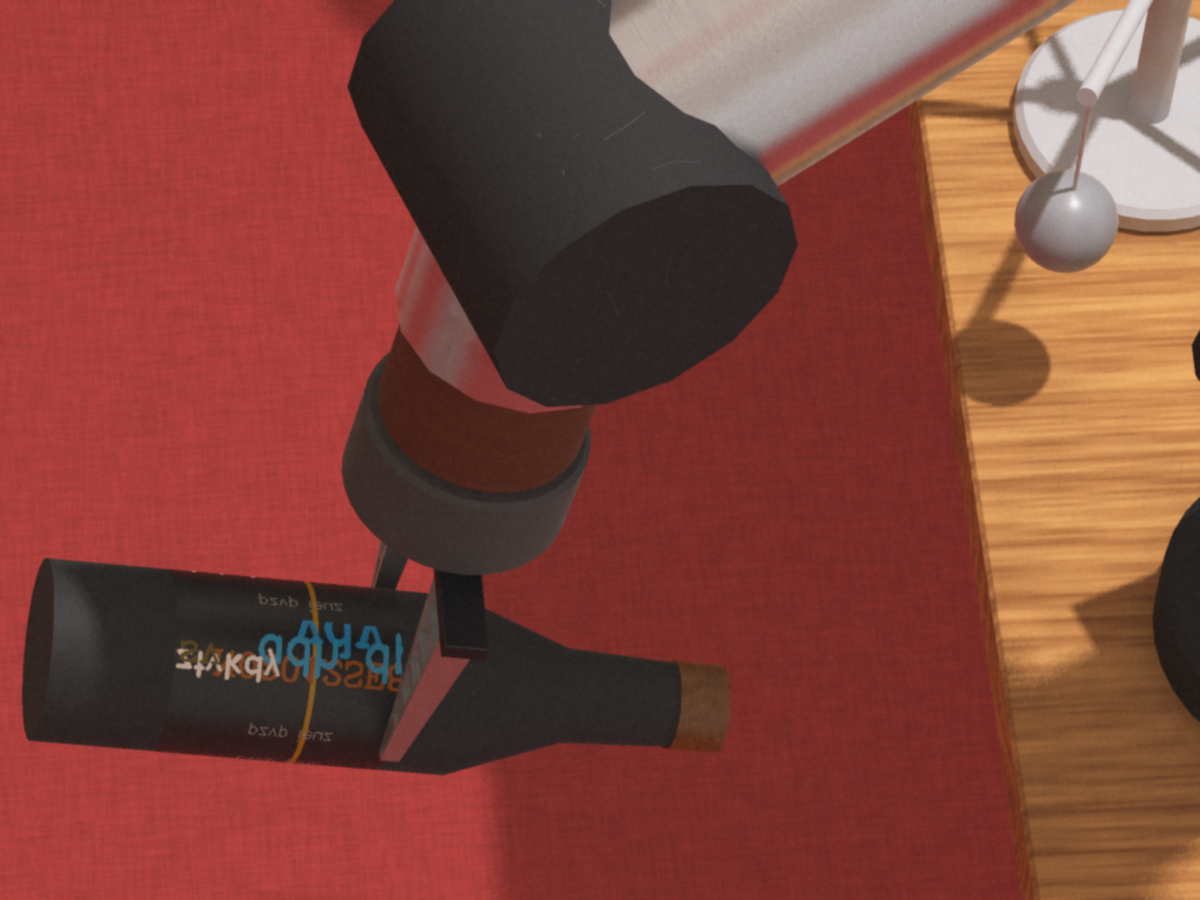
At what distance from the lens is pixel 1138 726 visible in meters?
2.072

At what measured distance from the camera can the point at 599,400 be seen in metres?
1.629

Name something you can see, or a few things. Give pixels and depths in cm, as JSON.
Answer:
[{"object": "bottle", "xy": [323, 675], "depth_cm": 177.2}]

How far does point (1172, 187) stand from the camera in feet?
7.221

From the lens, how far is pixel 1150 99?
2.206m

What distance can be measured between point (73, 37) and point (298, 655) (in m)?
1.449

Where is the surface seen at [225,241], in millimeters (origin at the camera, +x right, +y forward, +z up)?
(-212, 3093, 118)

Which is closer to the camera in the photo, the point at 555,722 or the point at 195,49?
the point at 555,722

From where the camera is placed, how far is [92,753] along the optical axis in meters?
2.898

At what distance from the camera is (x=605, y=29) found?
5.222 feet

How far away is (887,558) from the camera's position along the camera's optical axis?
2.989m

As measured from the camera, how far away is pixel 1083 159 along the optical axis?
2.207m

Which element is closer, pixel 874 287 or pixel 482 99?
pixel 482 99

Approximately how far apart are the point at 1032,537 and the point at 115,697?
19.19 inches

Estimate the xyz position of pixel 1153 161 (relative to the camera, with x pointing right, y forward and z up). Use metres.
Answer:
(0.224, 2.208, 0.117)

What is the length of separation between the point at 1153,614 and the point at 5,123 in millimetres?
1206

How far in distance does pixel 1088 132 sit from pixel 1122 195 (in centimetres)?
3.4

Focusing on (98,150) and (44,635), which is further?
(98,150)
